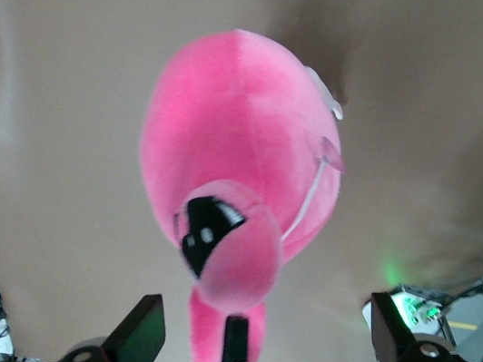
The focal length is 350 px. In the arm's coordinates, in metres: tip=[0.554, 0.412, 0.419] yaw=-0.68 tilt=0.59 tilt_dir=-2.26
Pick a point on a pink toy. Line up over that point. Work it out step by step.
Pink toy: pixel (241, 140)
Where the gripper would land: (275, 139)
Error right in the picture ≈ -0.026 m
Error up in the picture ≈ -0.001 m
Picture right, in the arm's axes = (cos(yaw), sin(yaw)) = (cos(-0.68), sin(-0.68)) = (0.778, -0.629)
Picture up, in the arm's axes = (-sin(yaw), cos(yaw)) = (0.629, 0.778)
Move = error right × picture right + error up × picture up = -0.026 × (0.778, -0.629) + (-0.001) × (0.629, 0.778) = (-0.021, 0.016) m
New position = tip + move = (0.554, 0.412) + (-0.021, 0.016) = (0.533, 0.428) m
Length of the move = √((-0.021)² + 0.016²) = 0.026 m
Lined up already (within 0.02 m)? 0.026 ≥ 0.02, so no
